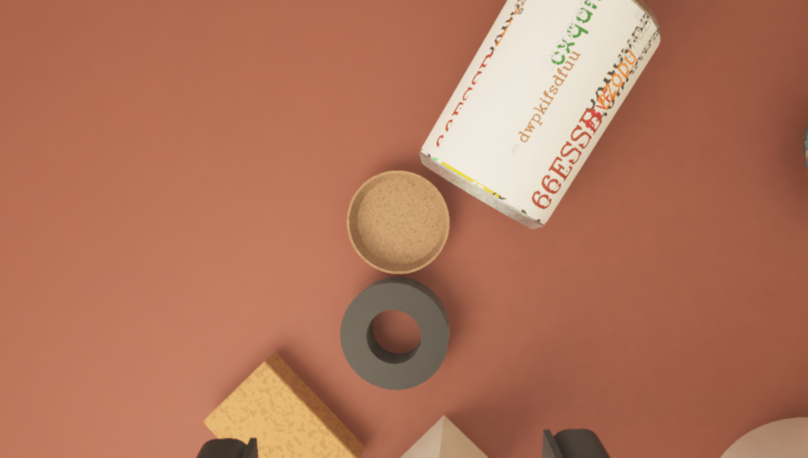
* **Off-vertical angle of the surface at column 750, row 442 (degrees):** 6
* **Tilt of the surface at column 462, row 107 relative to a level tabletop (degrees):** 49
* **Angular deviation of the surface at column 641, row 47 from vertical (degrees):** 40
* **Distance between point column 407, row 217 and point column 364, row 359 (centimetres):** 8.7
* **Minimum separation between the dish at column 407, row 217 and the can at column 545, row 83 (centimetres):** 0.8
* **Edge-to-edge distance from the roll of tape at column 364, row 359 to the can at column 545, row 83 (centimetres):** 6.3
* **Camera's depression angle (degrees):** 81
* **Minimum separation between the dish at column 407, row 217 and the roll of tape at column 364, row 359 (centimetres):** 0.4
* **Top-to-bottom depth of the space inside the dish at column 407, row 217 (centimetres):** 1.0
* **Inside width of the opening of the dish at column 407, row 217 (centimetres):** 5.7
